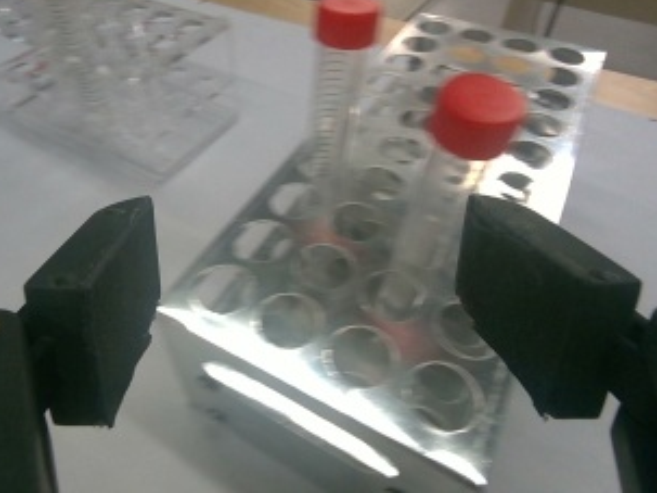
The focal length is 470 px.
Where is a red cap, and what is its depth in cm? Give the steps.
Position in the image: (348, 9)
Endpoints: (317, 21), (378, 21)
Apparent size = 378 - 317 = 61 px
Actual size: about 1.9 cm
Depth = focal length * actual size / apparent size = 470 * 1.9 / 61 = 14.6 cm
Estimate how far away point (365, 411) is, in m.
0.124
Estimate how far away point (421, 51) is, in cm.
25.1
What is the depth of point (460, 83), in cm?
11.5
